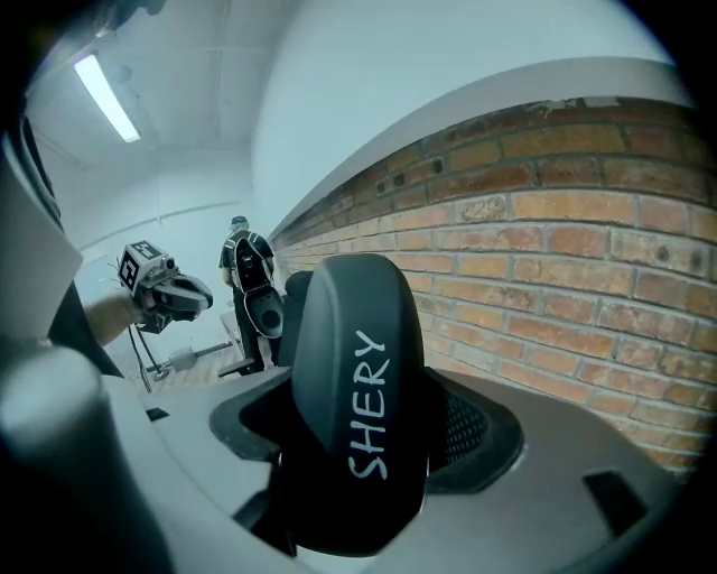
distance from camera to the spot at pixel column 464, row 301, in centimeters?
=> 37.1 centimeters
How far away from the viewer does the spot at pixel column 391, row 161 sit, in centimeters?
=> 42.1 centimeters
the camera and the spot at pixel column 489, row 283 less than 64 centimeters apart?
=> Yep
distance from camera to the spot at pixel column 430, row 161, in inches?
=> 13.2 inches
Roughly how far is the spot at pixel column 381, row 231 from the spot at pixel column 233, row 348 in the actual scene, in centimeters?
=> 288.4 centimeters
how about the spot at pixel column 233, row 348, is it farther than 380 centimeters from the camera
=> Nope
